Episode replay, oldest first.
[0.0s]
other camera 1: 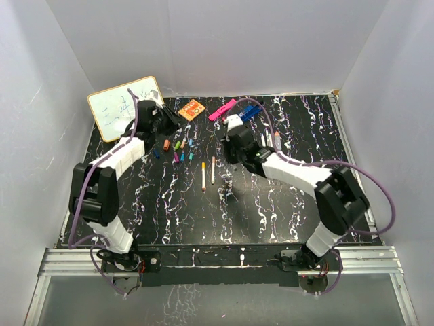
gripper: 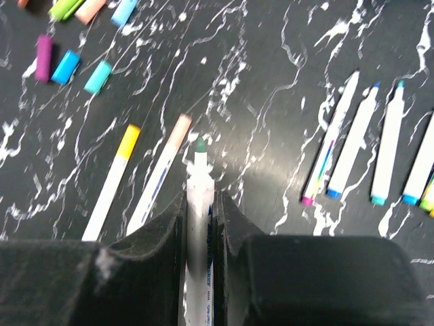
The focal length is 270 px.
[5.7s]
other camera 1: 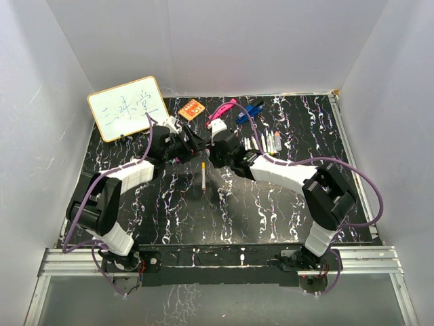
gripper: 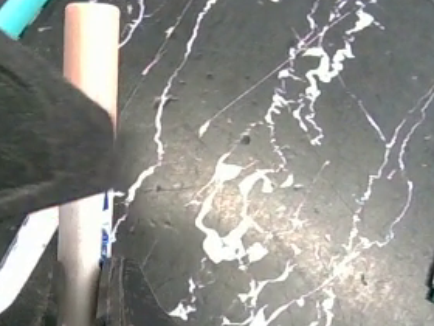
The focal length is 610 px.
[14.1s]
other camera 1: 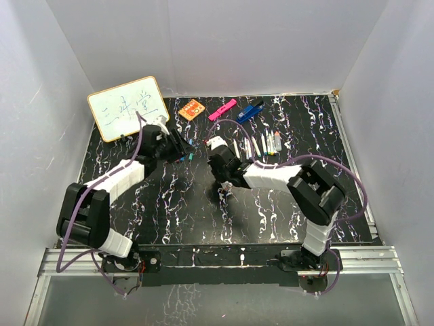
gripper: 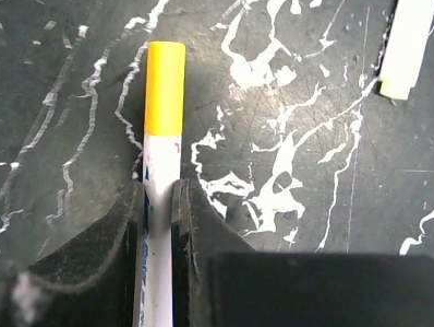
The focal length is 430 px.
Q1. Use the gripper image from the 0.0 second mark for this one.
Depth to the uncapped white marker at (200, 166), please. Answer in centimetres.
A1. 13.9

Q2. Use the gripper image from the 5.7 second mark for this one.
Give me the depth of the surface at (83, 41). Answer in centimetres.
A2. 13.0

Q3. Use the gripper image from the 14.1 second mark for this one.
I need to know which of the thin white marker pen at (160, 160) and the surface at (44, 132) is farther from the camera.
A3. surface at (44, 132)

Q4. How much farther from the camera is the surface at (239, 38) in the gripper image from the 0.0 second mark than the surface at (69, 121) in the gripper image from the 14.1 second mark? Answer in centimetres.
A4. 9.2

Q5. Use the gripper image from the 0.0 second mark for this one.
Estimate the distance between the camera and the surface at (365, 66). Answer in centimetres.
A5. 24.7

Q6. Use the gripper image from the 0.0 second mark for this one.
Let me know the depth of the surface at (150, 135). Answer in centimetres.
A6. 25.6

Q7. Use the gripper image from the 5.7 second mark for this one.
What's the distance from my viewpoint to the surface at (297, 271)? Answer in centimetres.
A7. 24.6

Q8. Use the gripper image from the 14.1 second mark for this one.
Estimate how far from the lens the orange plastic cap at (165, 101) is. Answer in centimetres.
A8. 13.4

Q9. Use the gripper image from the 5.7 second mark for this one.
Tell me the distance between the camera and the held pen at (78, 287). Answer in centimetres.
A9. 13.6

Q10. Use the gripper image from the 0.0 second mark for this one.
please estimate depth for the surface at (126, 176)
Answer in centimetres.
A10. 25.6

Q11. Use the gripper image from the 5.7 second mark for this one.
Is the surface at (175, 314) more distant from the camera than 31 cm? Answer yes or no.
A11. No

